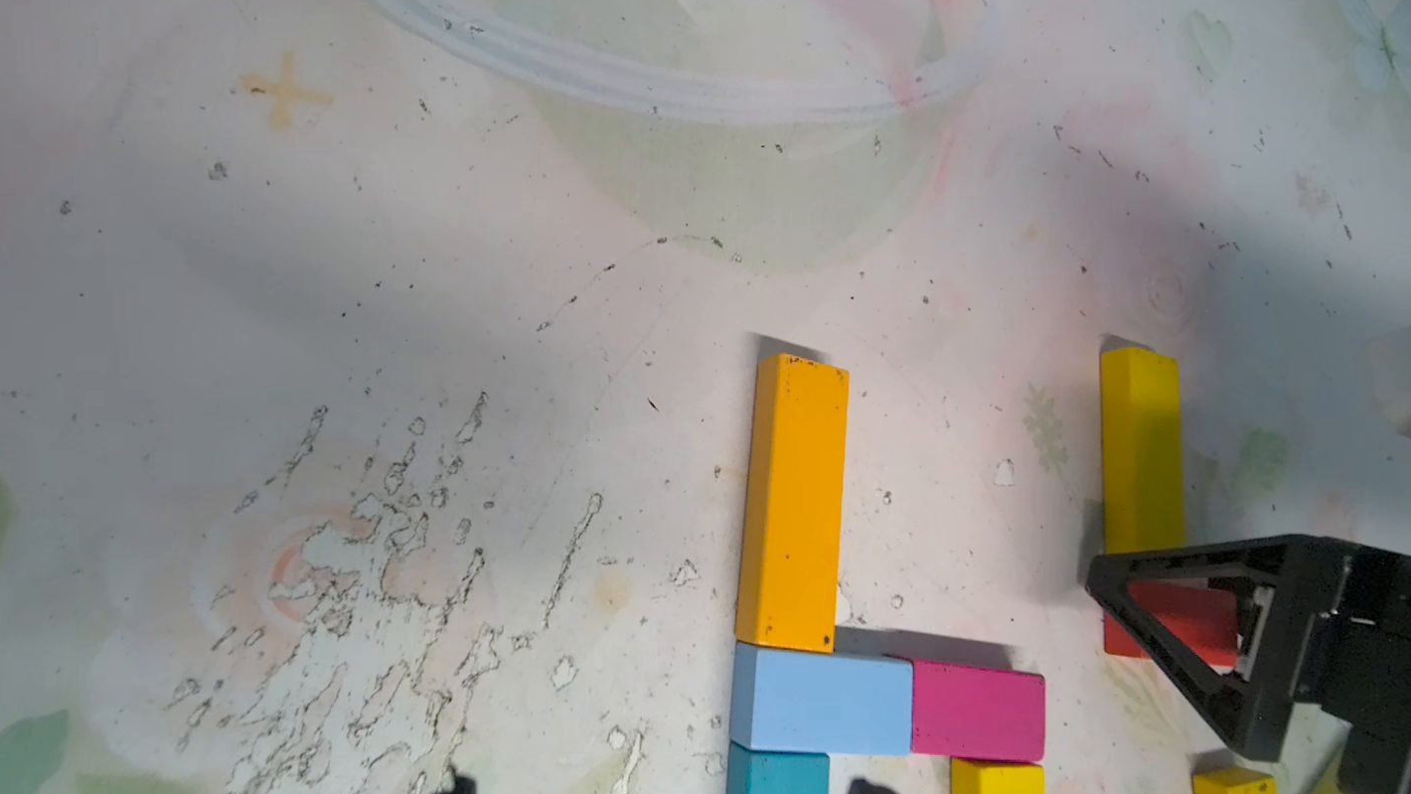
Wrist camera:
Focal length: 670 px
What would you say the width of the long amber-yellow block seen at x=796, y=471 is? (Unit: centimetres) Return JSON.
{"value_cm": 3.1}
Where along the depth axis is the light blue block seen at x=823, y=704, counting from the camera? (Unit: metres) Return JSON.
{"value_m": 0.212}
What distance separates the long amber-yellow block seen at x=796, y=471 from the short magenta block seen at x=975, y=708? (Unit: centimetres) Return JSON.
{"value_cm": 10.2}
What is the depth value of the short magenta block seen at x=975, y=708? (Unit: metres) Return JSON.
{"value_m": 0.232}
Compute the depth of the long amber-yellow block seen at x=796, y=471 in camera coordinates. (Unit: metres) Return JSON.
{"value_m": 0.220}
